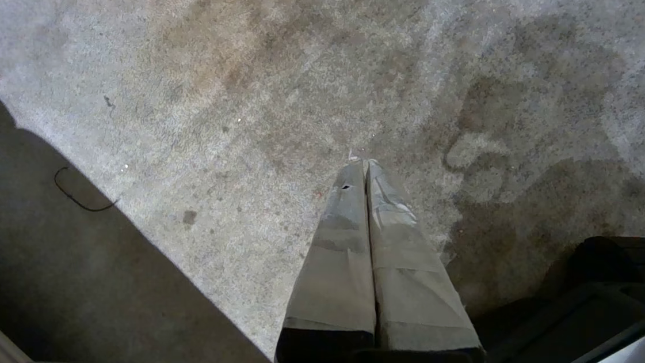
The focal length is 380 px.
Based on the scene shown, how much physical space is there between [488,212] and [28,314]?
71.4 centimetres

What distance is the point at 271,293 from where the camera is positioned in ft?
1.795

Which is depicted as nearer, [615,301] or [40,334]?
[615,301]

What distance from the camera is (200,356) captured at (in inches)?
22.60

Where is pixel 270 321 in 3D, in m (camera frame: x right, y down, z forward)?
(-0.078, 0.210, 0.555)

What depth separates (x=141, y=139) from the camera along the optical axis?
1.714 ft

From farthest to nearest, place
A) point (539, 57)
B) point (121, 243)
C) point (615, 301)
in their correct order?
point (121, 243)
point (539, 57)
point (615, 301)

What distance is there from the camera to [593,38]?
0.458 metres

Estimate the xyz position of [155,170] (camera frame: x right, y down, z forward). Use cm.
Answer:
(-23.6, -1.5, 52.8)

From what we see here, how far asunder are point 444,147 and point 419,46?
133 mm

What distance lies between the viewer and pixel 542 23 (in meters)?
0.459

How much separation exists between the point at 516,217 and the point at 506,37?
0.236 m

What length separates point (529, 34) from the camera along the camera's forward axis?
463 millimetres

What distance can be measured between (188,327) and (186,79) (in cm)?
36.6

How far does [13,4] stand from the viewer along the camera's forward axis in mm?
505

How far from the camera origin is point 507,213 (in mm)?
503

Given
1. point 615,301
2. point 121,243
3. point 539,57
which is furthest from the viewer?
point 121,243

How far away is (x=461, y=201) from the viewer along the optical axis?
0.505 meters

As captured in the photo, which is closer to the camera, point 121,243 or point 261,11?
point 261,11

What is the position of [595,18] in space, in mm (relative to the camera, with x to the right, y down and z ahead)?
(336, -200, 454)

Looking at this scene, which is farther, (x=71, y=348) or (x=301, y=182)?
(x=71, y=348)

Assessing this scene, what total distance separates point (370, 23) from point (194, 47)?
23.2 centimetres

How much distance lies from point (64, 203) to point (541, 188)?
0.676m
